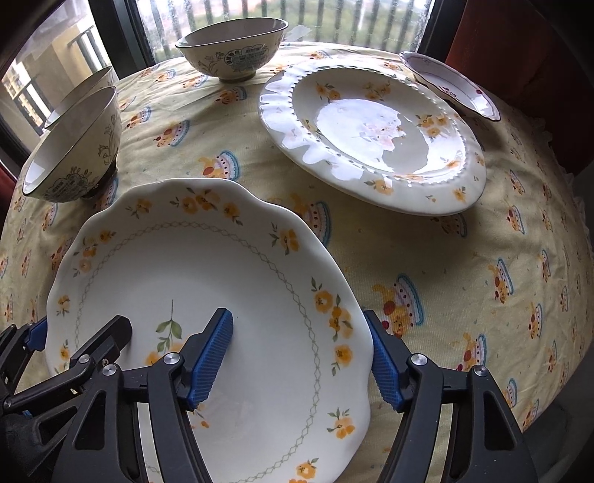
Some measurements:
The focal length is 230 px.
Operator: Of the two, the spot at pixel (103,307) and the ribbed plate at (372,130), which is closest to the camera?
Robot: spot at pixel (103,307)
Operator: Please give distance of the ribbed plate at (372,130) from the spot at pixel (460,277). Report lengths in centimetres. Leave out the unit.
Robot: 14.6
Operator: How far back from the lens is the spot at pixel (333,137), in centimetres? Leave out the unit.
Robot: 16.6
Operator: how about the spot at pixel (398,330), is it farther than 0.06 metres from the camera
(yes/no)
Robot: yes
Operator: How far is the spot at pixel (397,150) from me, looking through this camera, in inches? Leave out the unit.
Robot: 6.7
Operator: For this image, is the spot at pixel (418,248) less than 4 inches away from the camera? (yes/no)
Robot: no
